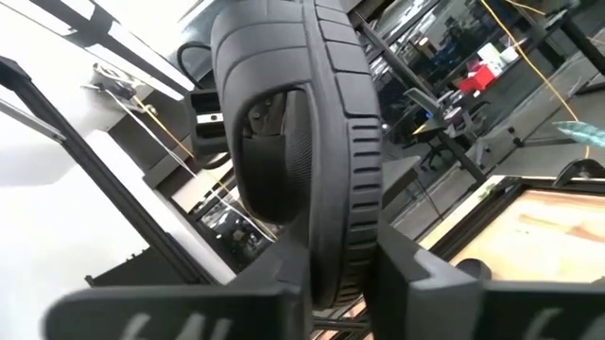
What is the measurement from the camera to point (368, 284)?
8.4 cm

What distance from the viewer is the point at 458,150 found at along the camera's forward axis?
3.082 m

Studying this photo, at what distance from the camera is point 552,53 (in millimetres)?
3686

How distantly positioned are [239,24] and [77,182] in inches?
165.91

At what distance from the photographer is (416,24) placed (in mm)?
3747

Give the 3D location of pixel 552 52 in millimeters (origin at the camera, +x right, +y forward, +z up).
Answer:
(2961, 3684, 1440)

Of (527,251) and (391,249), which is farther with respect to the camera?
(527,251)

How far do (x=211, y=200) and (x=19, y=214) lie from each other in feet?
6.231

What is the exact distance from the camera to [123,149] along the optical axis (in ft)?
13.276

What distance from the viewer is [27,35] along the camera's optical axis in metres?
2.109

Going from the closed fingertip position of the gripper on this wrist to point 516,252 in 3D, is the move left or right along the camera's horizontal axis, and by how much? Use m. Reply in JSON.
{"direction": "right", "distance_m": 0.394}

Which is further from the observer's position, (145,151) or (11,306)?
(145,151)

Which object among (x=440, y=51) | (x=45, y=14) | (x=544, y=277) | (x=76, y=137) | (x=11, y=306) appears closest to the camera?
(x=544, y=277)

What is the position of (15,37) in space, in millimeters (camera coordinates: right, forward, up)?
(-1979, 2064, 905)

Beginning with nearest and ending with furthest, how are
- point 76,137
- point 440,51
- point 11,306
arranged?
point 76,137 → point 11,306 → point 440,51

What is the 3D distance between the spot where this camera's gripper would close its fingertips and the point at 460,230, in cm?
78.2

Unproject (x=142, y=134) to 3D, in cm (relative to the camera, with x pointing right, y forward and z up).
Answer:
(-215.6, 397.0, 47.5)

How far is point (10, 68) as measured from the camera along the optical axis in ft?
2.327

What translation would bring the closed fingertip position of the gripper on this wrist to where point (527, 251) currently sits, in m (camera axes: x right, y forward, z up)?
(0.401, 0.462, -0.133)

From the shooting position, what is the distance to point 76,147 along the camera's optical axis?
72.0 centimetres

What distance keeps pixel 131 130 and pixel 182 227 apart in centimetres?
142.7

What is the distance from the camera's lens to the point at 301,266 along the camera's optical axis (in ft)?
0.216

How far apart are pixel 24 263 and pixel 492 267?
3.666m

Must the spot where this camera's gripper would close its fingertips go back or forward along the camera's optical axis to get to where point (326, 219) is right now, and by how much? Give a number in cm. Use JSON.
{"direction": "back", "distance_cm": 3.2}

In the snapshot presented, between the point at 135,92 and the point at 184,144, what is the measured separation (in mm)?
802

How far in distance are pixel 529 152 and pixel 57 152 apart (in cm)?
488.8

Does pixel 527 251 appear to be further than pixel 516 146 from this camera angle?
No
